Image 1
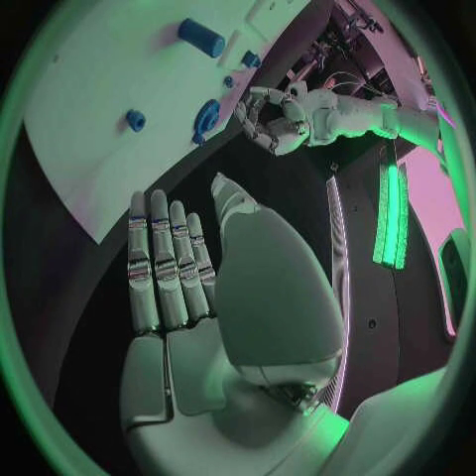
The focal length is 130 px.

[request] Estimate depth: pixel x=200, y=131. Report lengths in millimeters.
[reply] 215
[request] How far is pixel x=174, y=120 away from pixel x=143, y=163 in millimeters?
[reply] 63
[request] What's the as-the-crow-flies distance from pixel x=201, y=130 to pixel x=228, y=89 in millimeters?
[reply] 87
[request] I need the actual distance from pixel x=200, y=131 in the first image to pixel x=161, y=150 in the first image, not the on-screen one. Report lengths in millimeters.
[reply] 87
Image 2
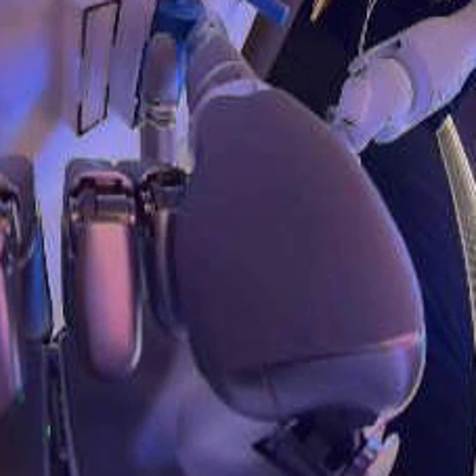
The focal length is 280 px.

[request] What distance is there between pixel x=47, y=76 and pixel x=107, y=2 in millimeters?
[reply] 36
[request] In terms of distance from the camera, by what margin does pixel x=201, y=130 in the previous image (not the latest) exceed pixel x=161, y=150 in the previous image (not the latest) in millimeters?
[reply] 50
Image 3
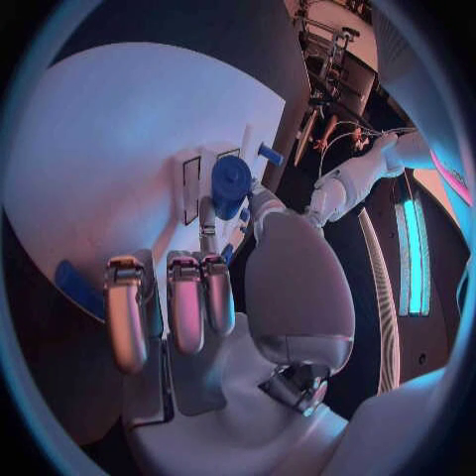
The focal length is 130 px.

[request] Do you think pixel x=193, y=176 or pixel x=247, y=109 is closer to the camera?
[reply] pixel x=193, y=176
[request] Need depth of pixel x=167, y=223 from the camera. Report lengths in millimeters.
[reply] 120
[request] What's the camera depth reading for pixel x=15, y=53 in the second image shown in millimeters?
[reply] 67
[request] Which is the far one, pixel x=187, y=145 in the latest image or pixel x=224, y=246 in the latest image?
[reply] pixel x=224, y=246 in the latest image
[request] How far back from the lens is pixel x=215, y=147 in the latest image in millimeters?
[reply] 119
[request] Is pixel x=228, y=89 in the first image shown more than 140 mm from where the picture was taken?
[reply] yes
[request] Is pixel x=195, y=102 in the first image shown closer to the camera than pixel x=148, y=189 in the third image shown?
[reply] no
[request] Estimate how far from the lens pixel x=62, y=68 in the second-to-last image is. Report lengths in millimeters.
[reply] 91
